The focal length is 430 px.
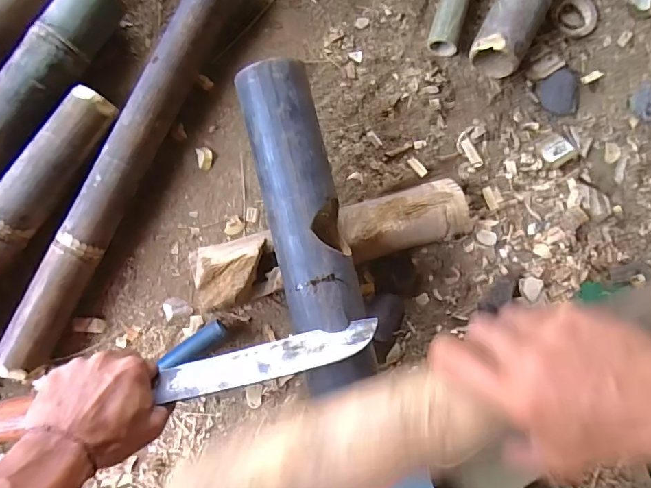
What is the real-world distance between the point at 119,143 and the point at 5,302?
0.22m

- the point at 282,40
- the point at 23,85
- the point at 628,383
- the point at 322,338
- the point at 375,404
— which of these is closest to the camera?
the point at 628,383

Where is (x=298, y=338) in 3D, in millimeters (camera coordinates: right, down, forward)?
(-26, 89, 412)

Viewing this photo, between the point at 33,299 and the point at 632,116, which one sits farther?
the point at 632,116

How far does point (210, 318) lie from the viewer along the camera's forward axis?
49.8cm

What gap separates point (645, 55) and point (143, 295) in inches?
28.24

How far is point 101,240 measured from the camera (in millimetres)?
472

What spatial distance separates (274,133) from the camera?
0.42 meters

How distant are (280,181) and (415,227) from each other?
0.17 m

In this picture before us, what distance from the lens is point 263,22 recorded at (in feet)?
1.80

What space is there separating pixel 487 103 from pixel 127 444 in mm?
542

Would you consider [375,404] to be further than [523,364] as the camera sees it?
Yes

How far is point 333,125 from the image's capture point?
54.3 centimetres

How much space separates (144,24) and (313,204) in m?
0.34

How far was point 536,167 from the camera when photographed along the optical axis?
549 mm

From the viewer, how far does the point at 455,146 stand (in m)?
0.55

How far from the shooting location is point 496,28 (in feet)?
1.70

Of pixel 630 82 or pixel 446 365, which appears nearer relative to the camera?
pixel 446 365

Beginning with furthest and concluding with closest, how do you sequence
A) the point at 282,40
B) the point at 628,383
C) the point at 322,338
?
1. the point at 282,40
2. the point at 322,338
3. the point at 628,383

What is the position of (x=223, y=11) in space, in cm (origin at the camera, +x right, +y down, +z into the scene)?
(-12.0, -27.2, 50.8)

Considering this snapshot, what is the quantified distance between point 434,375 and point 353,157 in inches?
12.72

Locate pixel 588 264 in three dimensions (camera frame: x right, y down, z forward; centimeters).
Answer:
(32.7, 2.6, 53.9)

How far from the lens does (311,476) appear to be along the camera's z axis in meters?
0.26
